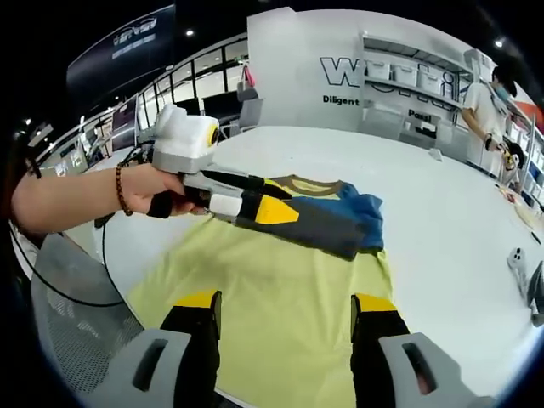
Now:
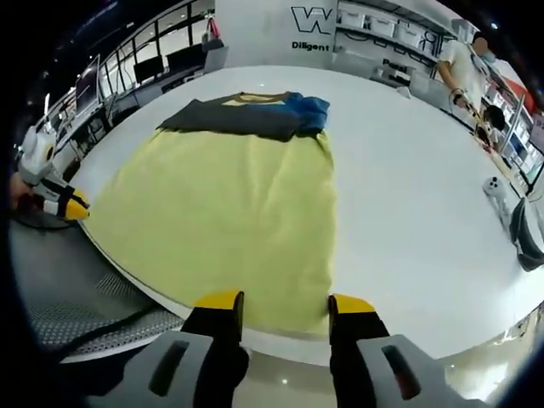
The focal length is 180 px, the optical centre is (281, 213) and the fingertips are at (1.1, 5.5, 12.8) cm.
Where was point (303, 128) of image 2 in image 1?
[366, 245]
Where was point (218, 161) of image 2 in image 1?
[288, 281]
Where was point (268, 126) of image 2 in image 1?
[332, 240]
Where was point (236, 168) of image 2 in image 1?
[309, 294]
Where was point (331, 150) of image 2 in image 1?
[389, 272]
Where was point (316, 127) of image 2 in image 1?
[377, 245]
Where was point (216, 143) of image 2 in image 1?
[280, 253]
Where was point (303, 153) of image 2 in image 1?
[366, 275]
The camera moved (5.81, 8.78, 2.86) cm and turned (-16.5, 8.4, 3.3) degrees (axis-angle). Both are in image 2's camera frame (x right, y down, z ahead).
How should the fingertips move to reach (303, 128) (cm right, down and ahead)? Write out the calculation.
In image 1: (366, 245)
Lens distortion: too large to triangulate
Depth by eye ~ 23.9 cm
Right of the camera ~ 3.2 cm
Down from the camera ~ -12.2 cm
Offset = (right, down, depth) - fingertips = (3.2, -12.2, 23.9) - (1.1, 5.5, 12.8) = (2.1, -17.7, 11.1) cm
Between the fingers? no
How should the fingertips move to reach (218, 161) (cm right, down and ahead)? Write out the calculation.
In image 1: (288, 281)
Lens distortion: too large to triangulate
Depth by eye ~ 21.2 cm
Right of the camera ~ -8.1 cm
Down from the camera ~ -6.6 cm
Offset = (right, down, depth) - fingertips = (-8.1, -6.6, 21.2) - (1.1, 5.5, 12.8) = (-9.2, -12.1, 8.4) cm
Between the fingers? no
